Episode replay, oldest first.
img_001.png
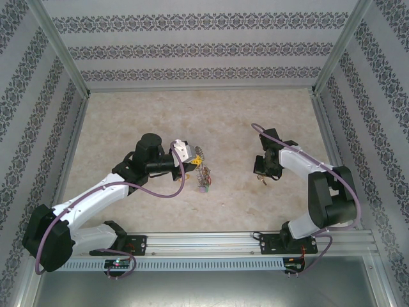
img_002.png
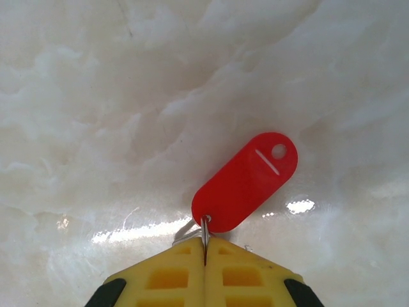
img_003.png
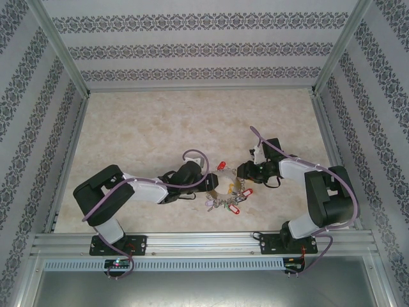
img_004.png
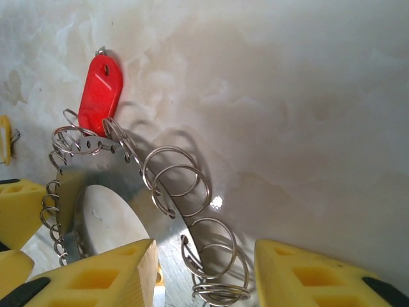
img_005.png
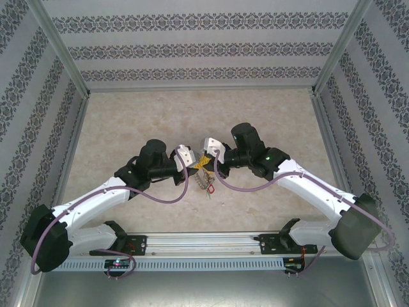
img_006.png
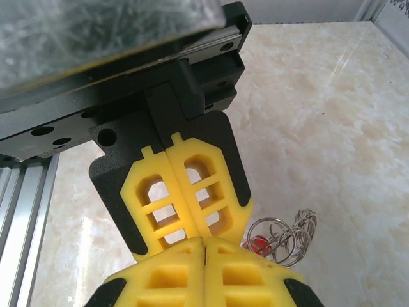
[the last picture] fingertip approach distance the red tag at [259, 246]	16 centimeters.
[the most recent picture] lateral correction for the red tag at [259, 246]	Right.
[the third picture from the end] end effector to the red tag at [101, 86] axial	6 centimeters.
